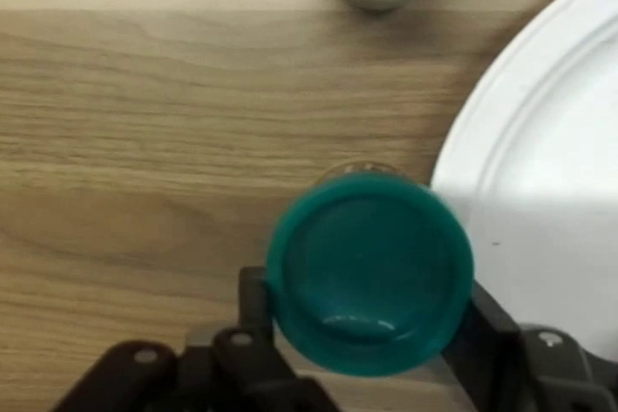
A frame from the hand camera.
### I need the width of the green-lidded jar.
Close to 0.050m.

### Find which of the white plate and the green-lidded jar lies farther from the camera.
The white plate is deeper.

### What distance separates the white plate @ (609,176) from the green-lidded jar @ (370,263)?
0.133m or so.

